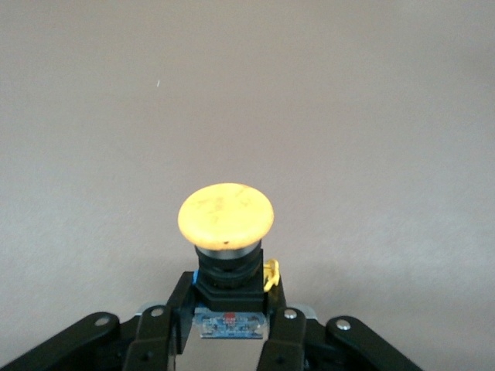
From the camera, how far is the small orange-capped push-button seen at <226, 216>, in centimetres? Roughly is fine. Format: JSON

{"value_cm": 12}

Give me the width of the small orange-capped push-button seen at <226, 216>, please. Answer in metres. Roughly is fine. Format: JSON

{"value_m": 0.04}

